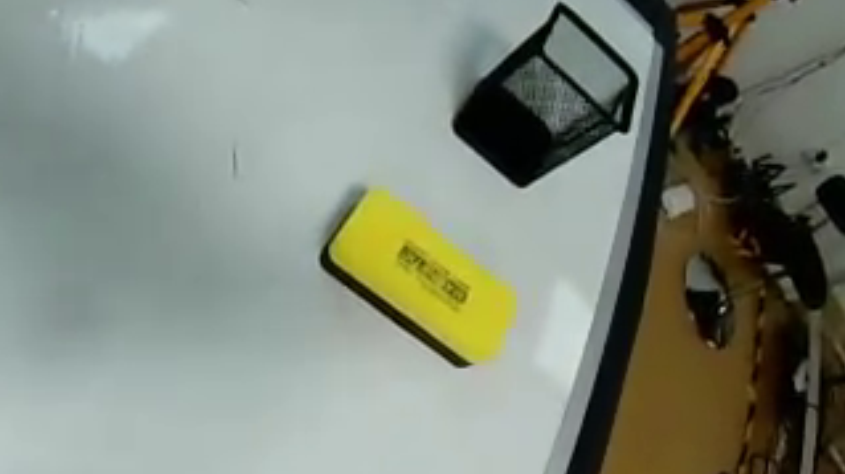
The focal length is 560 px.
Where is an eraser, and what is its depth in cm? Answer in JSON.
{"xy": [417, 274], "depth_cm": 29.6}
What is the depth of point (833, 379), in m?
2.170
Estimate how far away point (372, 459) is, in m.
0.283
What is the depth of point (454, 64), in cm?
39.9
